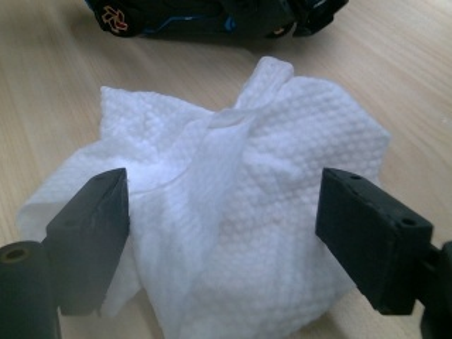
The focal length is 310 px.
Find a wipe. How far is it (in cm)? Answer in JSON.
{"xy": [229, 262], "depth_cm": 8.9}
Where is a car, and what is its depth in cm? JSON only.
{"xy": [130, 17], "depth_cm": 16.9}
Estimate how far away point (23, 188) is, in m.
0.132
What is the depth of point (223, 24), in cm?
16.3
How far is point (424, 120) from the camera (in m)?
0.142
